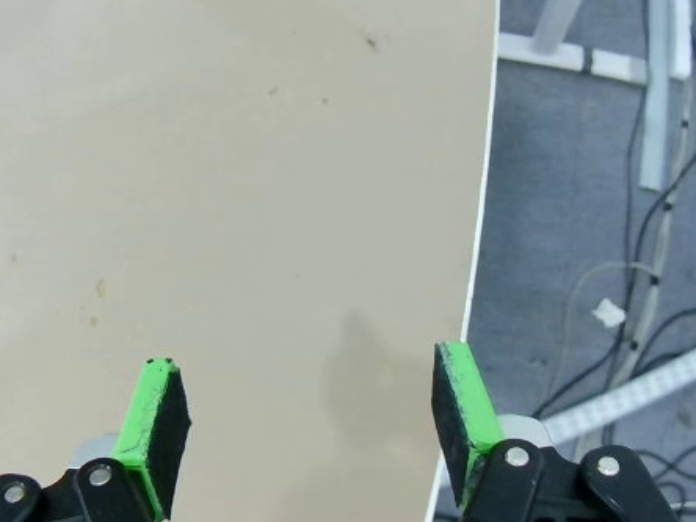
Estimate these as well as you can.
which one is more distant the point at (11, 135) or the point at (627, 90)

point at (627, 90)

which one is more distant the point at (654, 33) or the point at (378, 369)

point at (654, 33)

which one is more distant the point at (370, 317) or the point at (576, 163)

point at (576, 163)

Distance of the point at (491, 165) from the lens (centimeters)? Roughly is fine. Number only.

120

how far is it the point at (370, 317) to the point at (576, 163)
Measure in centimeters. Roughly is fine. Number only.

102

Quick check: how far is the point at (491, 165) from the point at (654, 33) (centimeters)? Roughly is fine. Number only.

56

